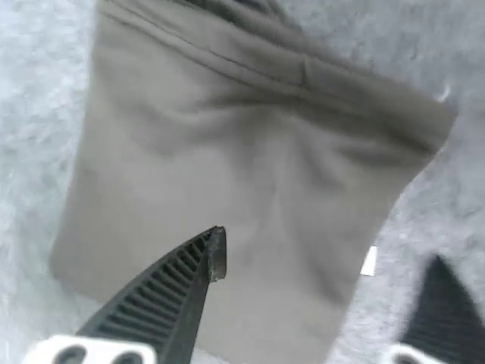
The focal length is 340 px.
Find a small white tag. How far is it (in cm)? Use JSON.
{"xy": [368, 259], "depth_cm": 18.3}
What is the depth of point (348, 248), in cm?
18.3
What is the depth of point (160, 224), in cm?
19.8
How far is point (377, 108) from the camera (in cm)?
16.5
